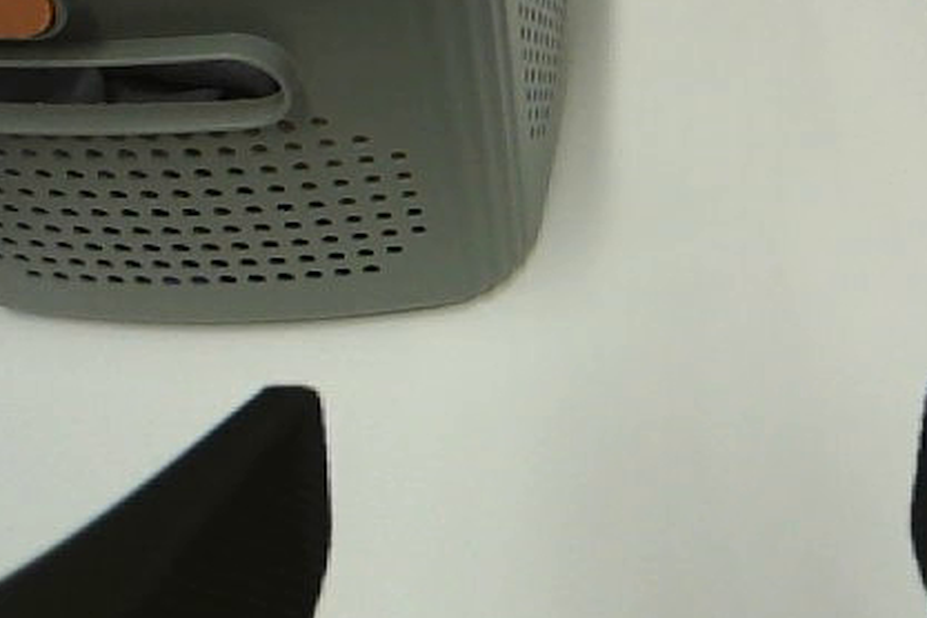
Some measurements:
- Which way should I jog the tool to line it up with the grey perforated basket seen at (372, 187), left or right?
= left
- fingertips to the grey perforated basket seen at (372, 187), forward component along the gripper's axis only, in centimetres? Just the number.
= 23.9
